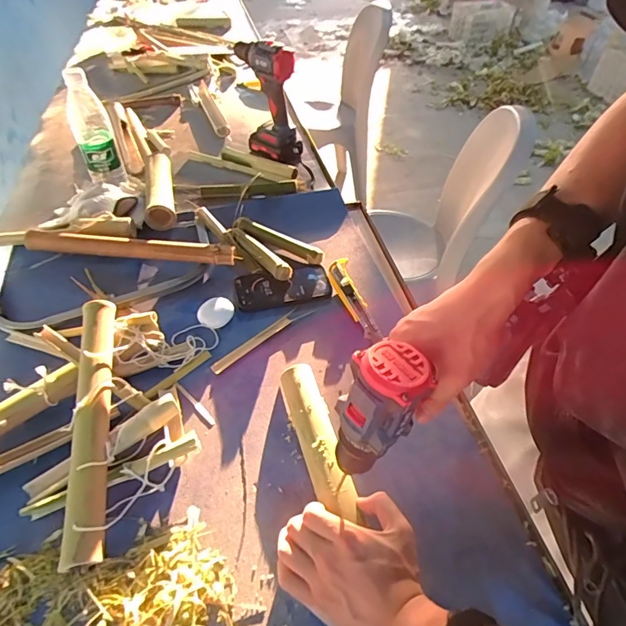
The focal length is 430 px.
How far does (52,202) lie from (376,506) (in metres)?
0.851

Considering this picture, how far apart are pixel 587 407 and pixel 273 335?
427 millimetres

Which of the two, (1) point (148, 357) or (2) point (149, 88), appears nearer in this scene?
(1) point (148, 357)

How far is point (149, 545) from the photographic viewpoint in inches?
17.22

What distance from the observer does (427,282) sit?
133.7cm

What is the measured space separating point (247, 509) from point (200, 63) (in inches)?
59.13

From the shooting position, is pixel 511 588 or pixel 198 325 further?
pixel 198 325

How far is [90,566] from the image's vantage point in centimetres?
41.8

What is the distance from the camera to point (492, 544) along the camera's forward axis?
446mm

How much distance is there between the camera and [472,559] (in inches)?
17.21

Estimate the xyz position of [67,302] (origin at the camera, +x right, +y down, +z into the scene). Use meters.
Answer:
(-0.386, -0.017, 0.673)

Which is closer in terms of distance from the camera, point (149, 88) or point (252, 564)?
point (252, 564)

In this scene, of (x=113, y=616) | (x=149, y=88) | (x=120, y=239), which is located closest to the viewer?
(x=113, y=616)

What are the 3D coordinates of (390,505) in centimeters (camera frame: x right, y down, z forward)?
(7.7, 19.1, 42.4)

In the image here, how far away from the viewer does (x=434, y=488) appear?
48.5 cm

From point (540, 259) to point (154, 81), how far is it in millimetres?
1442

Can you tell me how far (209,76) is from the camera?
141.4 cm

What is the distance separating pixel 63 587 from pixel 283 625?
216mm

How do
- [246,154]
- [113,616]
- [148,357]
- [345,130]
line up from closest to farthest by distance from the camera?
[113,616], [148,357], [246,154], [345,130]

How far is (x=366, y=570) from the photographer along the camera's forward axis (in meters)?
0.372

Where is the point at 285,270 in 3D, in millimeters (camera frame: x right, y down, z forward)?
(-44, -68, 683)

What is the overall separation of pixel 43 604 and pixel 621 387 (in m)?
0.518

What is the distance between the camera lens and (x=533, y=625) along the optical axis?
15.42 inches
